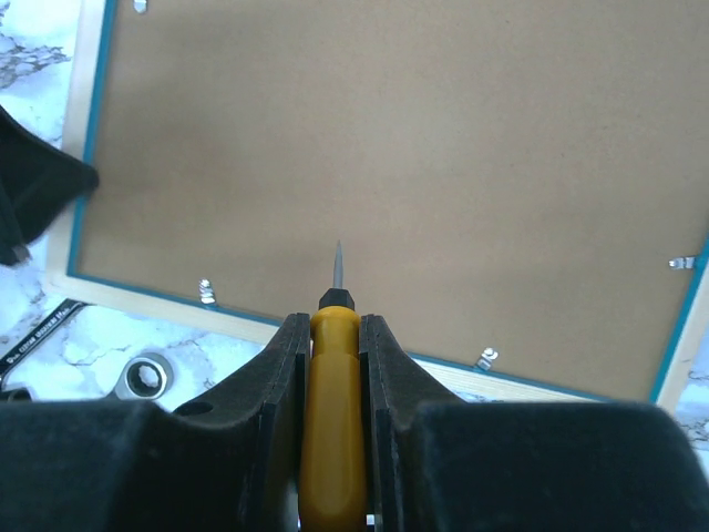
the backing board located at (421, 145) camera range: 29.8 cm
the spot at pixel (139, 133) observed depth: 30.6 cm
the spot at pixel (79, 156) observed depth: 31.2 cm
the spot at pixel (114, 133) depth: 30.7 cm
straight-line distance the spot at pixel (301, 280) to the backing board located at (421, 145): 12.6 cm
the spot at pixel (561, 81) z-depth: 28.5 cm
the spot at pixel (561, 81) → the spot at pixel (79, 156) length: 34.0 cm
